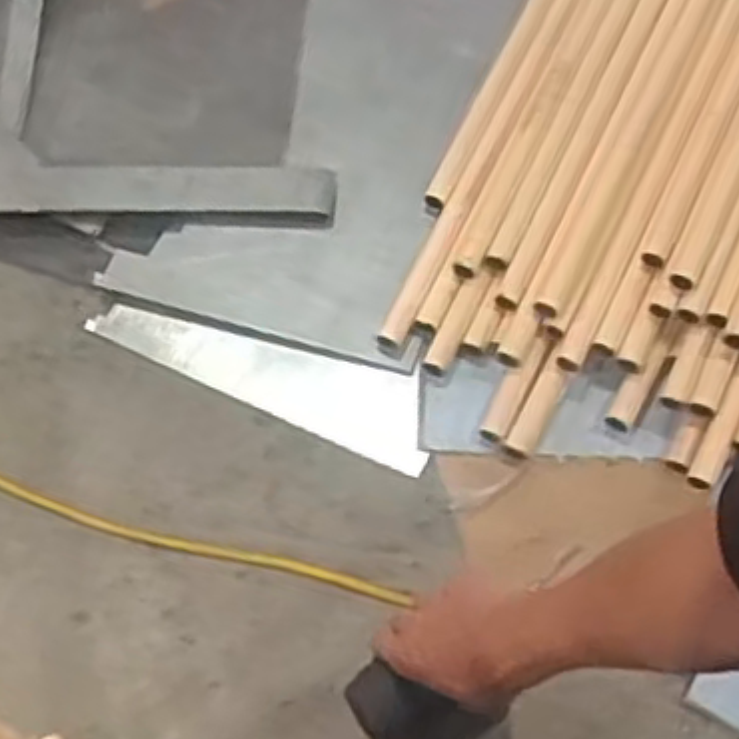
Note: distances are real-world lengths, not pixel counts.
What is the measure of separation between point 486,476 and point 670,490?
175 mm

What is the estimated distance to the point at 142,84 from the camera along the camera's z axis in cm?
129.5

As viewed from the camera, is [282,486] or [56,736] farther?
[282,486]

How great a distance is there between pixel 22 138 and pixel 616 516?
0.762 metres

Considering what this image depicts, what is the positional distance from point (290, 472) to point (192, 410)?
128 mm

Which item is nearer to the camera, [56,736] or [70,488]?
[56,736]

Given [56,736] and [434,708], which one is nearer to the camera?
[434,708]

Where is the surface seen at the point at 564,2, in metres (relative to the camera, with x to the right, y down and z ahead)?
(0.230, -0.433, 1.343)

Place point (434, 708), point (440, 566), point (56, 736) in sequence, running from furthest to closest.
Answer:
1. point (440, 566)
2. point (56, 736)
3. point (434, 708)

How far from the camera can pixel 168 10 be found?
1377 mm

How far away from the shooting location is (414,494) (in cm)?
113.5

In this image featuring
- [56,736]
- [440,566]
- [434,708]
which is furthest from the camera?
[440,566]

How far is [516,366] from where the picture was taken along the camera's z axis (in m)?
1.151

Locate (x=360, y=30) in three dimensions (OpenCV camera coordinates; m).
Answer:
(-0.011, -0.417, 1.405)

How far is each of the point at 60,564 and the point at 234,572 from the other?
16.9 cm

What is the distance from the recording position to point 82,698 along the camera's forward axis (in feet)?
3.460

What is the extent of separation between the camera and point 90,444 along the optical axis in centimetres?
117.6

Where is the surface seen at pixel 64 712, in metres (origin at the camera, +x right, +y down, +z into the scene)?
(-0.273, 0.307, 1.047)

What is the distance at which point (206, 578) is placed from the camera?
43.47 inches

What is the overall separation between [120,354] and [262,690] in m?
0.387

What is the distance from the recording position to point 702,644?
538 millimetres

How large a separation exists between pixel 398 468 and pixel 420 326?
0.149 metres

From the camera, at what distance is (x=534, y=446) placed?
3.698ft
